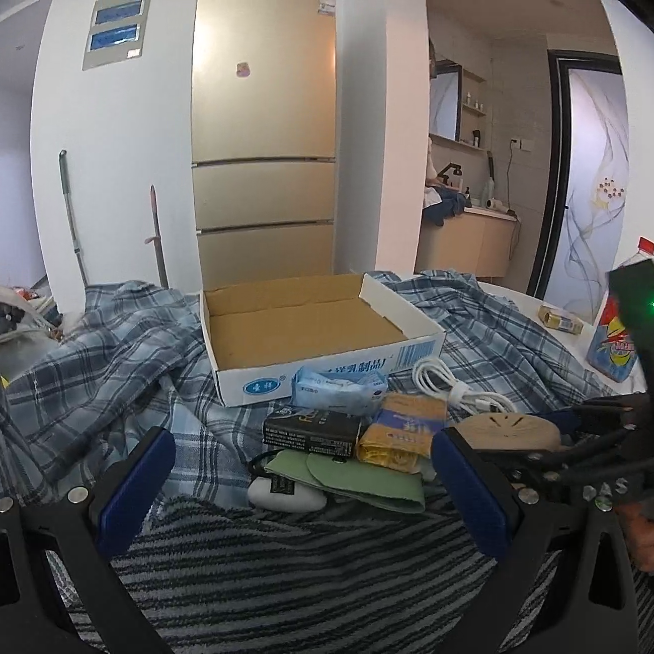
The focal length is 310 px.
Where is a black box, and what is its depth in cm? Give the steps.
Location: (308, 430)
Endpoints: (263, 423), (358, 437)
Span in the image = √((358 - 263)² + (437 - 423)²) = 96 px
Real span ≈ 6.5 cm
Depth = focal length · real span / span in the image = 310 · 6.5 / 96 = 21.0 cm
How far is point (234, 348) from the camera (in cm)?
34.3
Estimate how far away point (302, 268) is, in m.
1.21
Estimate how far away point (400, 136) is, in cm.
110.1
